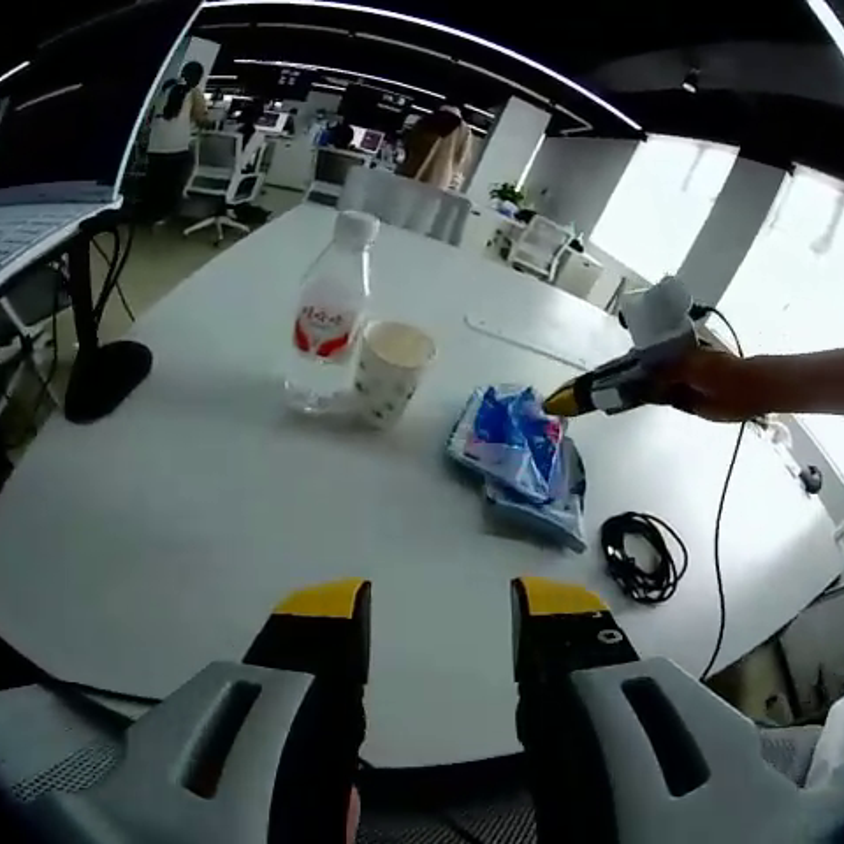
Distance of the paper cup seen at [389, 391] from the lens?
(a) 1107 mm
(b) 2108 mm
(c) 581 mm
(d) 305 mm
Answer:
(d) 305 mm
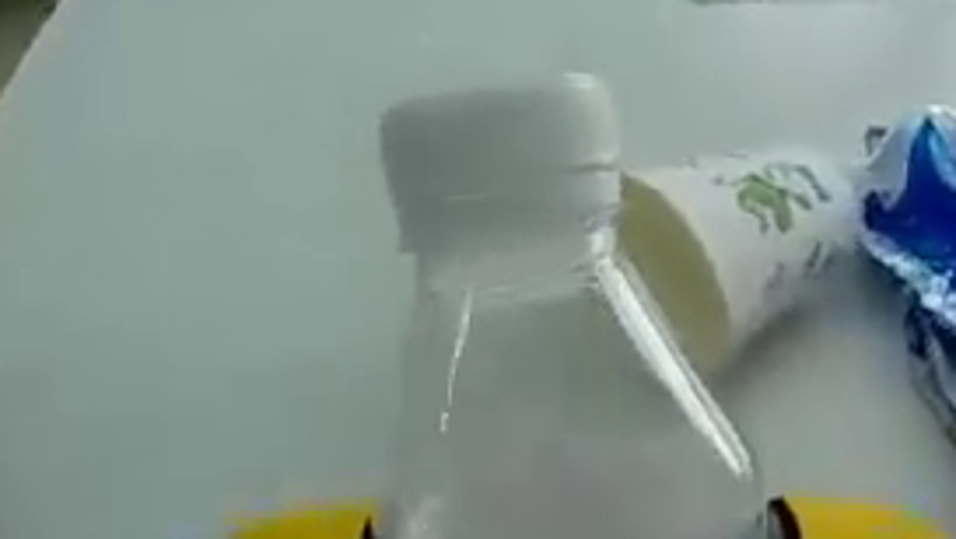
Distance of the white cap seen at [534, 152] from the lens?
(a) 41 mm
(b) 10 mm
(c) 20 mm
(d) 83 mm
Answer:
(d) 83 mm
